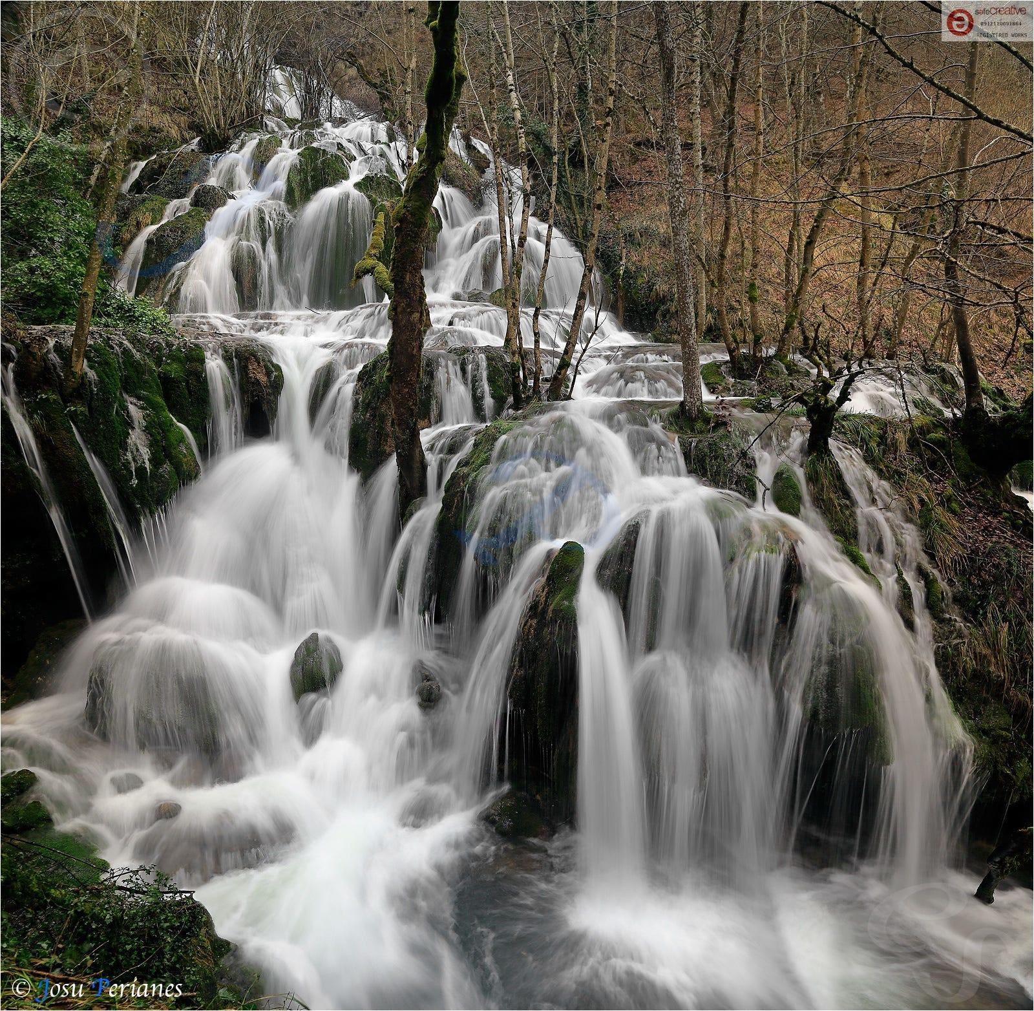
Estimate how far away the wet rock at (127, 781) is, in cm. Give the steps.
Edges: (112, 785), (141, 778)
Real size ≈ 24.1 cm
Size in the image = √((141 - 112)² + (785 - 778)²) = 30 px
Focal length ≈ 660 px
Distance from the camera = focal length · real size / size in the image = 660 · 24.1 / 30 = 530.2 cm
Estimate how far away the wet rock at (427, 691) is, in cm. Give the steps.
Edges: (426, 671), (426, 710)
Real size ≈ 36.3 cm
Size in the image = 710 - 671 = 39 px
Distance from the camera = focal length · real size / size in the image = 660 · 36.3 / 39 = 614.3 cm
